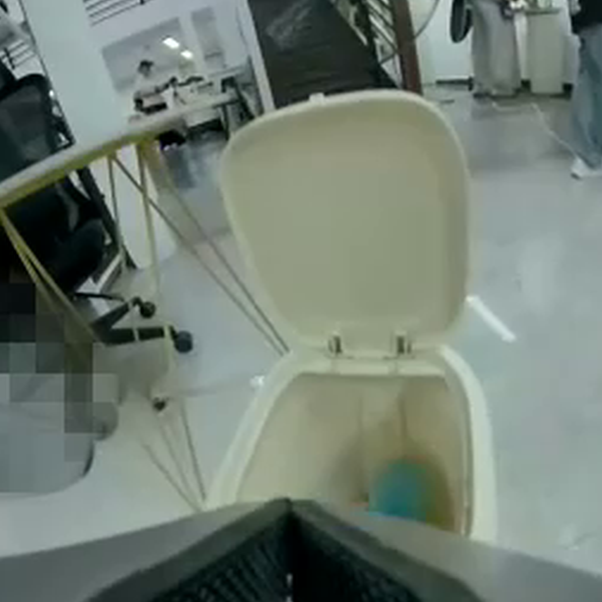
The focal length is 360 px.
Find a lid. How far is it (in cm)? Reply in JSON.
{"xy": [343, 191], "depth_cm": 25.7}
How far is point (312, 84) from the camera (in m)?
3.500
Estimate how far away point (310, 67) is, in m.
3.600
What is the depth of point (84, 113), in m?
1.471
